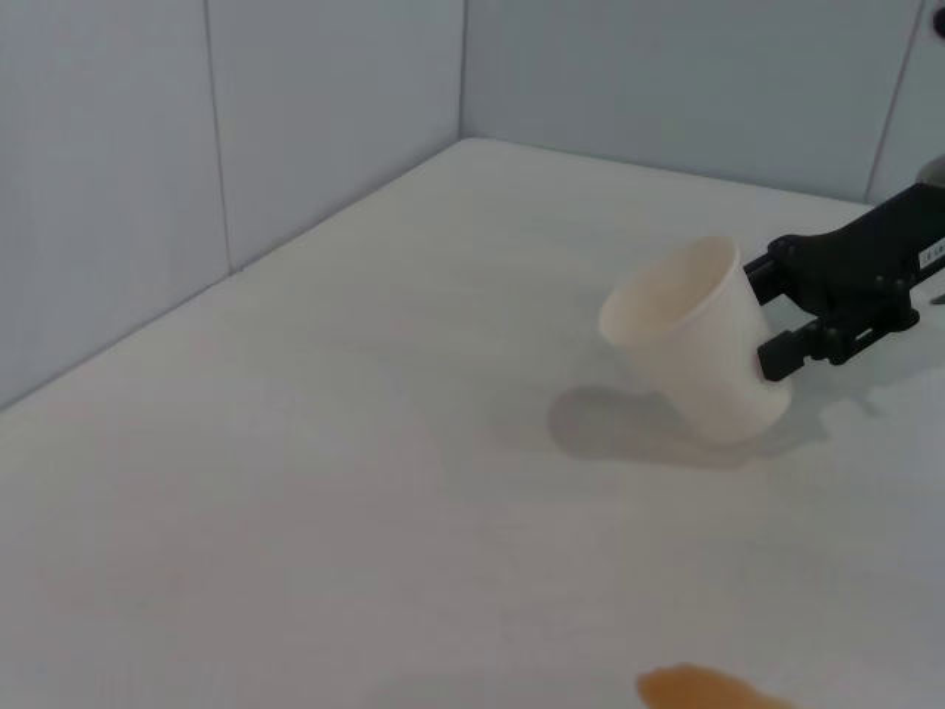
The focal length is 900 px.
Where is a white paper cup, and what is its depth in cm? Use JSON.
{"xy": [703, 347], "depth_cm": 42.4}
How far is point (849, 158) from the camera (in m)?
0.817
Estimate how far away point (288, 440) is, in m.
0.459
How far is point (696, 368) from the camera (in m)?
0.430
